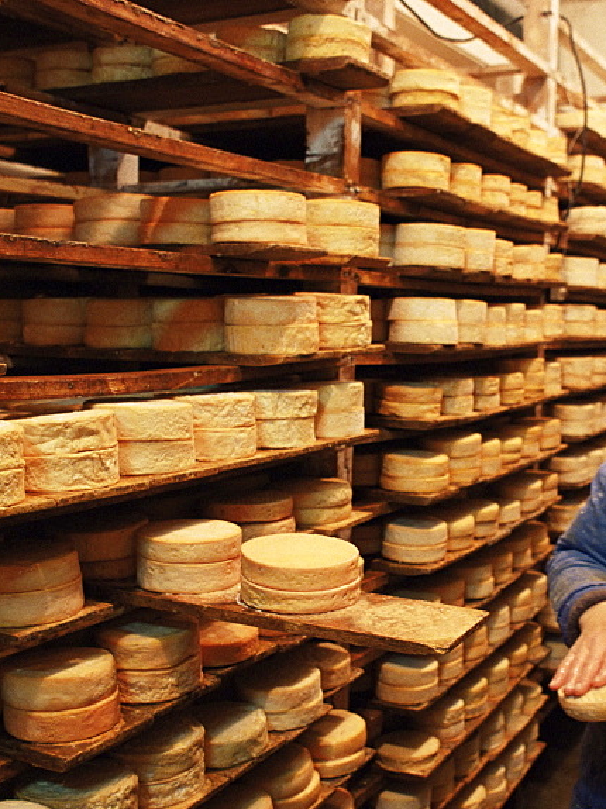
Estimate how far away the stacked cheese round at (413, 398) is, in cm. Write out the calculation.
Edge pixels: (378, 398), (442, 401)
Actual span ≈ 23.9 cm
Span in pixels = √((442 − 378)² + (401 − 398)²) = 64 px
Focal length ≈ 960 px
Distance from the camera = focal length × actual span ÷ span in pixels = 960 × 23.9 ÷ 64 = 358.5 cm
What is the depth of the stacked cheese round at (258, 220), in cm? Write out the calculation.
Edge pixels: (209, 215), (307, 218)
Actual span ≈ 25.0 cm
Span in pixels = √((307 − 209)² + (218 − 215)²) = 98 px
Distance from the camera = focal length × actual span ÷ span in pixels = 960 × 25.0 ÷ 98 = 244.9 cm
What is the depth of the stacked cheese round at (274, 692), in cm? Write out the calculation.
Edge pixels: (238, 692), (323, 692)
Actual span ≈ 25.6 cm
Span in pixels = 323 − 238 = 85 px
Distance from the camera = focal length × actual span ÷ span in pixels = 960 × 25.6 ÷ 85 = 289.1 cm
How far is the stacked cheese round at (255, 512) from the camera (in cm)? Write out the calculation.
Edge pixels: (204, 515), (293, 504)
Actual span ≈ 26.0 cm
Span in pixels = √((293 − 204)² + (515 − 504)²) = 90 px
Distance from the camera = focal length × actual span ÷ span in pixels = 960 × 26.0 ÷ 90 = 277.3 cm
